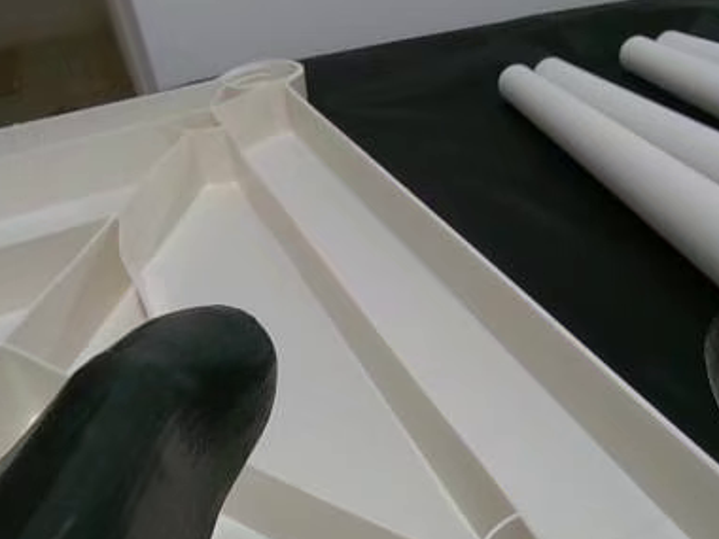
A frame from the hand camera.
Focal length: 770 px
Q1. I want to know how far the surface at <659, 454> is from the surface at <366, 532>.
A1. 3.2 in

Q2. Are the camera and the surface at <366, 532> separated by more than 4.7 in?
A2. yes

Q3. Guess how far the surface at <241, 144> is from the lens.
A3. 18.1 in

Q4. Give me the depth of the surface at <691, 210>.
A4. 12.4 in

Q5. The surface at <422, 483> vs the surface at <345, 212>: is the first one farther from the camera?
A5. no

